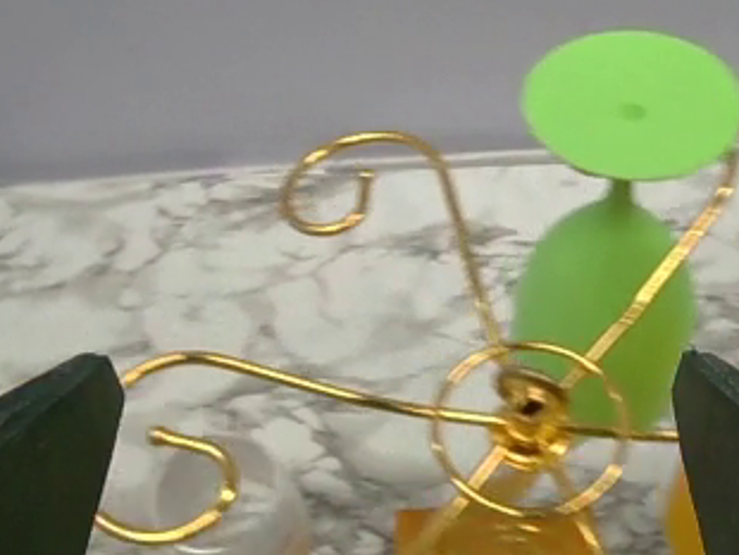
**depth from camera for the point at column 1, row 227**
Its depth is about 78.1 centimetres.

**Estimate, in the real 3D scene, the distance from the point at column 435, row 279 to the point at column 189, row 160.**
Around 24.6 centimetres, point to point.

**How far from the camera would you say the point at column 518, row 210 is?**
73.5 centimetres from the camera.

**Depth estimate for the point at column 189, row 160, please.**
It's about 80.2 centimetres away.

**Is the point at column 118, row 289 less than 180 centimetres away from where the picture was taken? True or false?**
True

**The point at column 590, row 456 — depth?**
60.2 centimetres.

